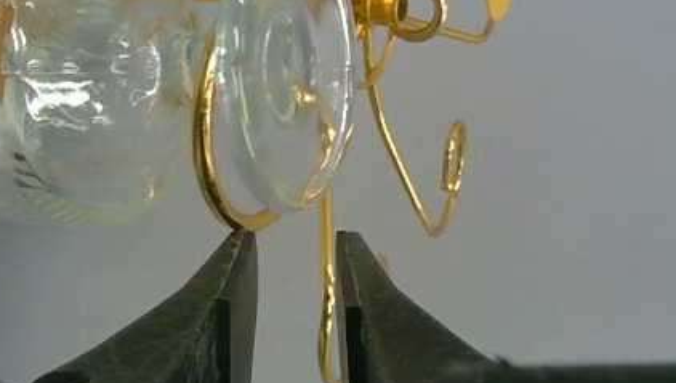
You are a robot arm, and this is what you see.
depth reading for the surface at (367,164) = 47.9 centimetres
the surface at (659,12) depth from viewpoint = 47.1 centimetres
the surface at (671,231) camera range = 40.5 centimetres
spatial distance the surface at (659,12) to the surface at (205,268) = 45.0 centimetres
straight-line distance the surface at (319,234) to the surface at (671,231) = 21.3 centimetres
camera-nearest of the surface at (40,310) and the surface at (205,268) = The surface at (205,268)
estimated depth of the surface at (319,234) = 46.4 centimetres
